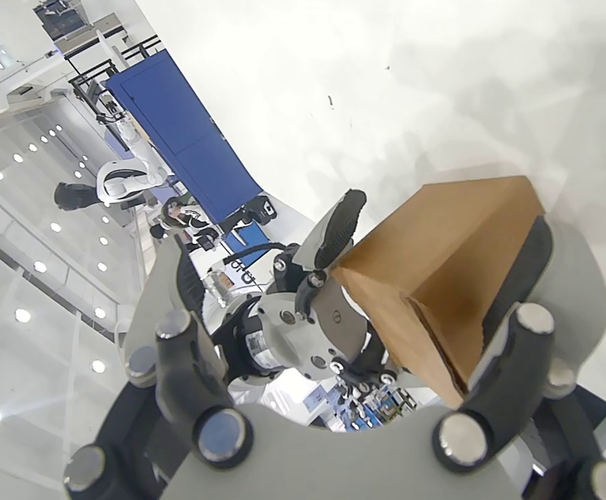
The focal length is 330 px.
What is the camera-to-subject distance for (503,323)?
0.070m

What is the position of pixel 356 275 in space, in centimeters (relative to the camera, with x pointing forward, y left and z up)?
(16.0, -2.9, -1.2)

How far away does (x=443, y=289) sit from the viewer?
12.1cm

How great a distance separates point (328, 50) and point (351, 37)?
27 mm

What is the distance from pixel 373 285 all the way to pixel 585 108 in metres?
0.102

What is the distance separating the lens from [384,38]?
14.2cm

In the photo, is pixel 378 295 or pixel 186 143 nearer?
pixel 378 295

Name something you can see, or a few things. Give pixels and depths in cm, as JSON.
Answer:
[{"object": "carton", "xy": [436, 253], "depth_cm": 12.7}]

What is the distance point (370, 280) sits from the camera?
0.147 meters

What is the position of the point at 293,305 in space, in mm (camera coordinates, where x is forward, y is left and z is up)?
(206, 2, -34)

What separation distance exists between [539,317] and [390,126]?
14.8cm

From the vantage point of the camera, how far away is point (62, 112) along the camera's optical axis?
19.931 feet

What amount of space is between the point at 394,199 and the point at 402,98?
0.299 feet

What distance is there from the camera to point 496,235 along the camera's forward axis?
0.413 ft

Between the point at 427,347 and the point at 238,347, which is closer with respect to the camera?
the point at 427,347

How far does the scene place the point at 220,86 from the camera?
16.78 inches

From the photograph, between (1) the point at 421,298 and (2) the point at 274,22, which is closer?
(1) the point at 421,298

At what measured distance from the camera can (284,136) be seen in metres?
0.346
